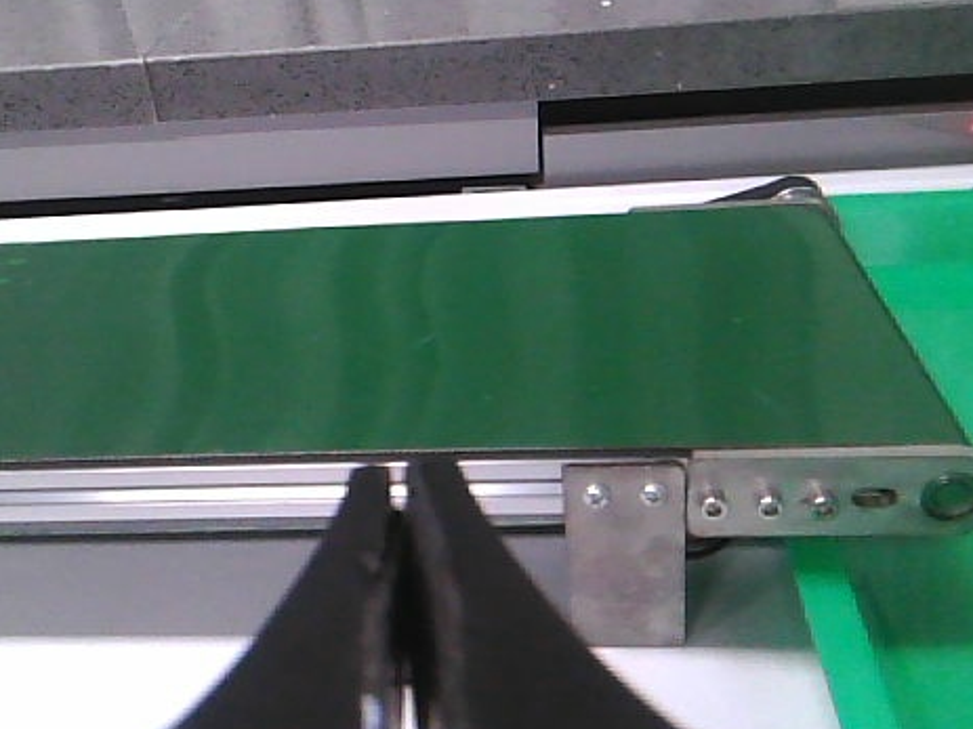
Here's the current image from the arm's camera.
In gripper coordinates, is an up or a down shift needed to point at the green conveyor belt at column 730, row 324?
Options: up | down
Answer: down
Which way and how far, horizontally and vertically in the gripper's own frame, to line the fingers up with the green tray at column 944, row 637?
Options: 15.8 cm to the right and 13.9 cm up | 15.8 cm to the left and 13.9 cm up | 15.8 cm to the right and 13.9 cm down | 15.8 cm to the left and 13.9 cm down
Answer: 15.8 cm to the right and 13.9 cm down
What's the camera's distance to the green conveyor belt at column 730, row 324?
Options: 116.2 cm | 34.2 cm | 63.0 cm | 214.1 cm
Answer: 34.2 cm
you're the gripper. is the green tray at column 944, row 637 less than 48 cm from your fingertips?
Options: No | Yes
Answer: Yes
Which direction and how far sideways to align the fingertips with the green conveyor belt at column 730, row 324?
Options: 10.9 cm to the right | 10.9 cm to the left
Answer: 10.9 cm to the right
